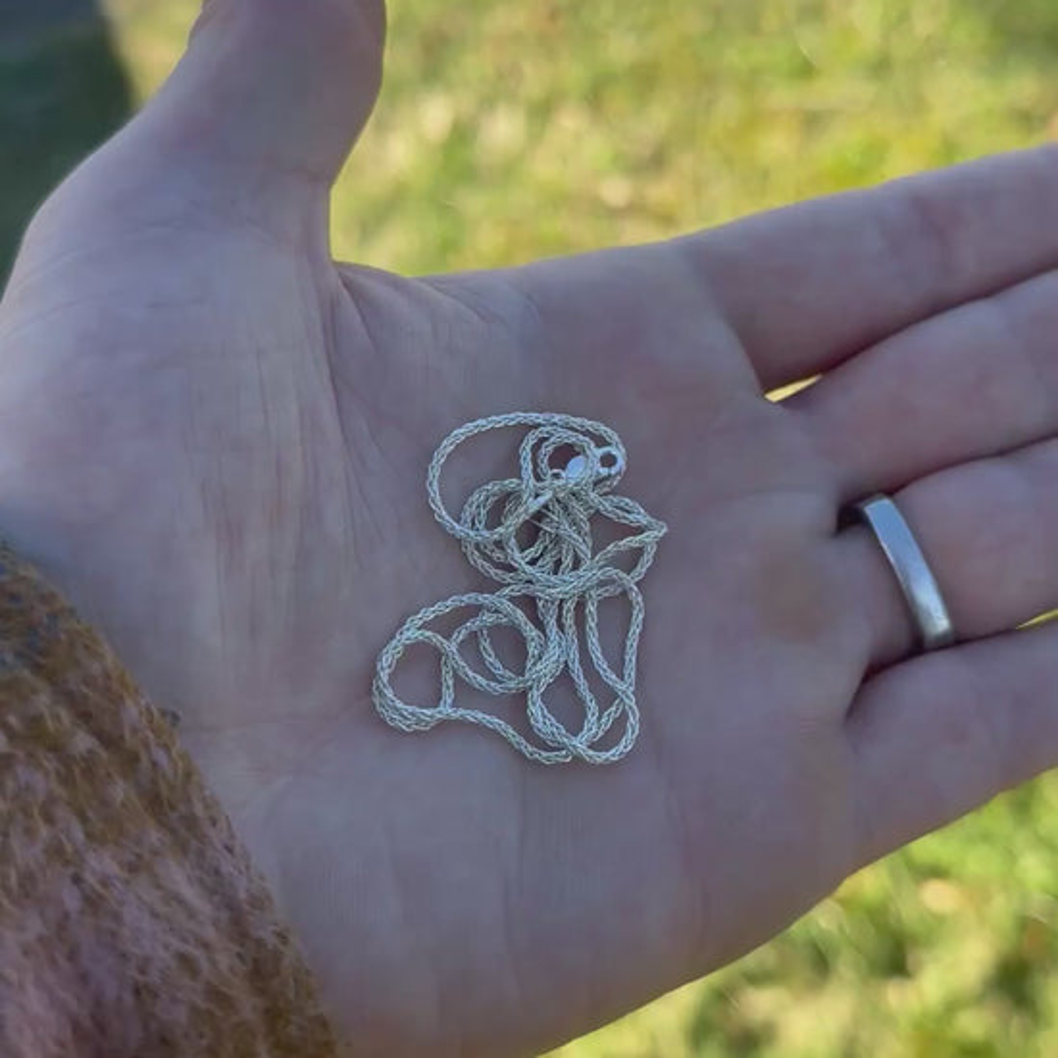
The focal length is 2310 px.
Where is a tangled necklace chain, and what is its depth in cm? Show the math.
Position in the image: (535, 581)
Edges: (512, 743), (562, 416)
Span in the image = √((562 − 512)² + (743 − 416)²) = 331 px
Actual span ≈ 4.1 cm
Distance = focal length × actual span ÷ span in the image = 2310 × 4.1 ÷ 331 = 28.6 cm
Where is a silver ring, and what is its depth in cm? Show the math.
Position in the image: (908, 570)
Edges: (872, 497), (947, 645)
Span in the image = √((947 − 872)² + (645 − 497)²) = 166 px
Actual span ≈ 2.1 cm
Distance = focal length × actual span ÷ span in the image = 2310 × 2.1 ÷ 166 = 29.2 cm
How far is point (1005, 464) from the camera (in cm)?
30.4
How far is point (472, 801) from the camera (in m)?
0.274
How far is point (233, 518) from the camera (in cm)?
27.4
